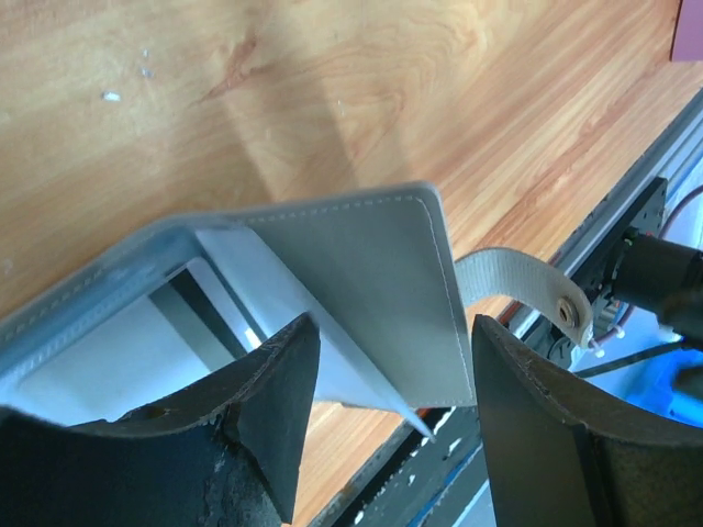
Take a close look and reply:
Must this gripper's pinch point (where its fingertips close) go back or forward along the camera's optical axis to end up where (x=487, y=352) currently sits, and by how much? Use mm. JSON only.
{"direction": "back", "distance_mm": 29}

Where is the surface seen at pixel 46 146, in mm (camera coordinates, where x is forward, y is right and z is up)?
(122, -73, 28)

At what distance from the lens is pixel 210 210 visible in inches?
6.00

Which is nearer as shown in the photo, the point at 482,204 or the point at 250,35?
the point at 250,35

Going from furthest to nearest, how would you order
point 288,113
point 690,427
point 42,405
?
point 288,113 → point 42,405 → point 690,427

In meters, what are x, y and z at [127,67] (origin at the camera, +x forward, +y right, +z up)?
(0.127, -0.056, 0.050)

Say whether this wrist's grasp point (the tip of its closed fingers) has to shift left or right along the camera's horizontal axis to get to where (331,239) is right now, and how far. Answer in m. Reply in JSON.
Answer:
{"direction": "left", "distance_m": 0.019}

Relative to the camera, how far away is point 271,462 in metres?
0.09

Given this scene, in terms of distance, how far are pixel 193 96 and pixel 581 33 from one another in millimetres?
230

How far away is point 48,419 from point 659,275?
0.40 meters

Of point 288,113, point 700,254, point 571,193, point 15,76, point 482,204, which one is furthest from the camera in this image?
point 700,254

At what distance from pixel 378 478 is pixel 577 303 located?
185 millimetres

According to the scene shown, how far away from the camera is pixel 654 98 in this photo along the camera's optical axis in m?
0.36

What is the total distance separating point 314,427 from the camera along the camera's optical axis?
22.0 cm

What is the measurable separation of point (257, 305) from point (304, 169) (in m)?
0.05

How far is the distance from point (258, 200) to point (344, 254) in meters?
0.04

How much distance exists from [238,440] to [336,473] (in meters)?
0.19

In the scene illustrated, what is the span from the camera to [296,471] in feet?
0.39

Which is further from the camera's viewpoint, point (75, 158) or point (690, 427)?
point (75, 158)

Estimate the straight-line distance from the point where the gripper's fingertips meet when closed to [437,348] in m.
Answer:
0.02

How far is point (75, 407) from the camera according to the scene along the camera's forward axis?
0.14 m

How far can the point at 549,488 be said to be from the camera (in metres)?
0.07

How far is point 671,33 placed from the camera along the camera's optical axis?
1.128ft

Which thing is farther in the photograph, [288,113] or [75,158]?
[288,113]

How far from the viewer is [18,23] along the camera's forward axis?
0.365 ft

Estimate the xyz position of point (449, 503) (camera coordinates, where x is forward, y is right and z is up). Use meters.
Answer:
(0.341, 0.073, -0.177)

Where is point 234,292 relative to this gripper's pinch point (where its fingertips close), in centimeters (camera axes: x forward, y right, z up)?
(1.5, -5.3, 0.9)
